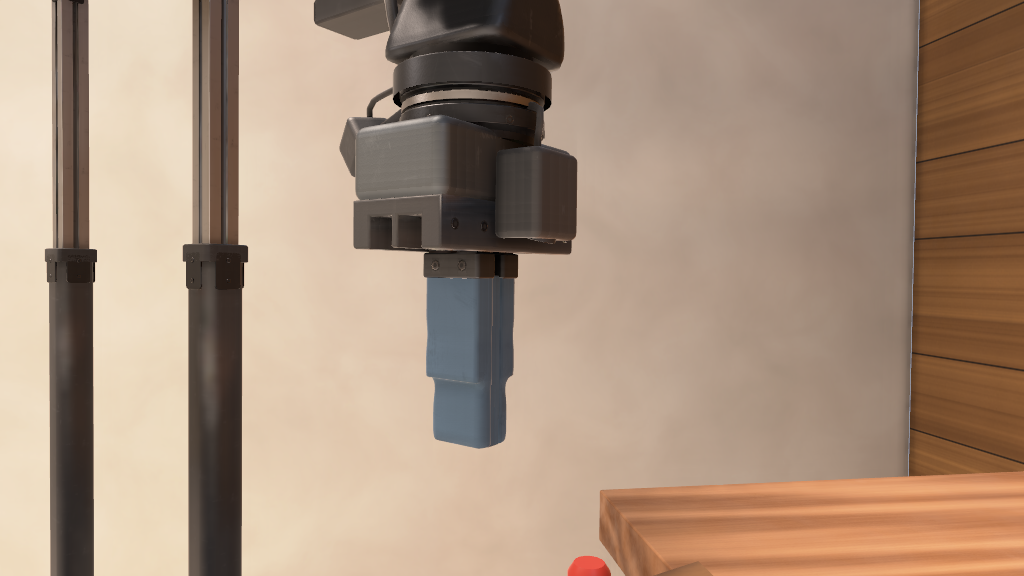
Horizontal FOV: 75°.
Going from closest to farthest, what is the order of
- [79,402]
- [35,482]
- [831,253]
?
[79,402], [35,482], [831,253]

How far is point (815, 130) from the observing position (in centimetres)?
203.3

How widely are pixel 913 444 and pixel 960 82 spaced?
43.45 inches

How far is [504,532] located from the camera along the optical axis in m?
1.907

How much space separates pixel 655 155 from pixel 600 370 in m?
0.653

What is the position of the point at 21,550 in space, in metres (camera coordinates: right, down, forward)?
(-1.262, 0.675, 1.705)

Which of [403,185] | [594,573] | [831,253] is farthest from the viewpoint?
[831,253]

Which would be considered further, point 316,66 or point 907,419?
point 907,419

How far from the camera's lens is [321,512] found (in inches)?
71.79

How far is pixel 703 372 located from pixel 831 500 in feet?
4.598

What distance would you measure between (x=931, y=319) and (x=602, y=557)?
1233 millimetres

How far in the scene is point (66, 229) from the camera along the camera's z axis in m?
1.011

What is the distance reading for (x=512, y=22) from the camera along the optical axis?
0.262 meters

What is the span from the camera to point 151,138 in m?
1.732

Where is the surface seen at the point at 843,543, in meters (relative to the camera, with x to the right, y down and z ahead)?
(0.260, 0.201, 0.520)

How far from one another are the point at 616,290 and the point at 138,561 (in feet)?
4.889

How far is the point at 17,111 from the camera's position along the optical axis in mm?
1680

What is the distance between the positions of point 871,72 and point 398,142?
223.1 centimetres

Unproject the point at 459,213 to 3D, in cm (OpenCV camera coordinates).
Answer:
(-2.0, -2.8, 25.2)

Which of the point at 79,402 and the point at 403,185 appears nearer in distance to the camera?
the point at 403,185

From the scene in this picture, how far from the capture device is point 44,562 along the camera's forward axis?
1.715 metres

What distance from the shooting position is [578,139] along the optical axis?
191.4 centimetres

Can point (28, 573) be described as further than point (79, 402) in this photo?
Yes
